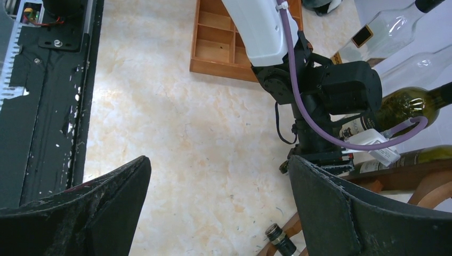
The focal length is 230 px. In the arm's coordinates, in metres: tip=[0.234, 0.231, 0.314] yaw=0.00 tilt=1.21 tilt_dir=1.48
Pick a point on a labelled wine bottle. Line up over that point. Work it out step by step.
Labelled wine bottle: at (413, 101)
Going straight down, the gripper lands at: (180, 192)
Gap right in the image ≈ 0.329 m
Gap up in the image ≈ 0.129 m
Image right, in the arm's axes = (cos(yaw), sin(yaw)) = (cos(0.00), sin(0.00)) = (1.000, 0.000)
Image up, in the arm's axes = (-sin(yaw), cos(yaw)) = (0.000, 1.000)
Move = gap right × image right + gap up × image up = 0.329 × (1.000, 0.000) + 0.129 × (0.000, 1.000) = (0.329, 0.129) m
Target = tip + move = (0.234, 0.231) + (0.329, 0.129) = (0.563, 0.360) m
Length of the move = √(0.329² + 0.129²) = 0.353 m
Lined up already (within 0.02 m)? 0.353 ≥ 0.02, so no
